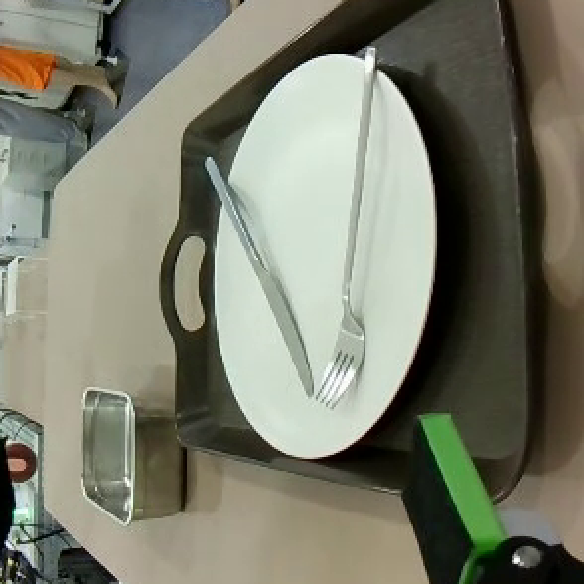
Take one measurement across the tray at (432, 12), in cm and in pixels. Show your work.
Actual span ≈ 29.5 cm
Opposite edges: (345, 0), (353, 483)
Apparent span = √((353 − 345)² + (483 − 0)²) = 483 px
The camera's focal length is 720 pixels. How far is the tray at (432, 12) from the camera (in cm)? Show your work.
Distance from the camera = focal length × actual span ÷ apparent span = 720 × 29.5 ÷ 483 = 44.0 cm
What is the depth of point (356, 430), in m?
0.393
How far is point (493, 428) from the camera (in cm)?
33.0
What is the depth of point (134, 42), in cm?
390.6
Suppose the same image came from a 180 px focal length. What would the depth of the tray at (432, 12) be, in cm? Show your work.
Distance from the camera = focal length × actual span ÷ apparent span = 180 × 29.5 ÷ 483 = 11.0 cm
